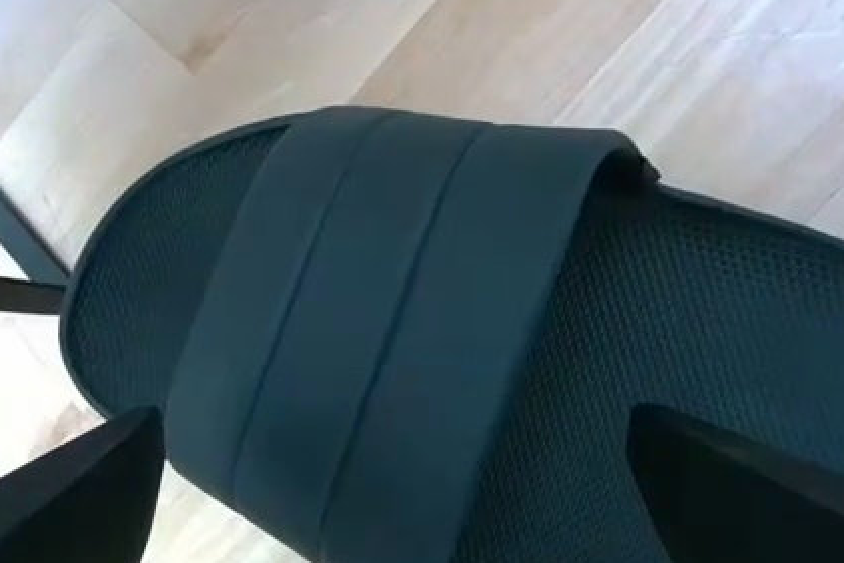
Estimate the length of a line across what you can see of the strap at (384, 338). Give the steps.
Real span ≈ 8.2 cm
Opposite edges: (310, 560), (458, 122)
Span in the image = √((458 − 310)² + (560 − 122)²) = 462 px
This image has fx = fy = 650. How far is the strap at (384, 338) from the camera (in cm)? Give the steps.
Distance = focal length × real span / span in the image = 650 × 8.2 / 462 = 11.5 cm
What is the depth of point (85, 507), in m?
0.08
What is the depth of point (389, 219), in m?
0.11
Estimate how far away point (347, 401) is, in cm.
10.9
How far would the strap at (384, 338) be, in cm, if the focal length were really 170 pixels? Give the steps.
Distance = focal length × real span / span in the image = 170 × 8.2 / 462 = 3.0 cm
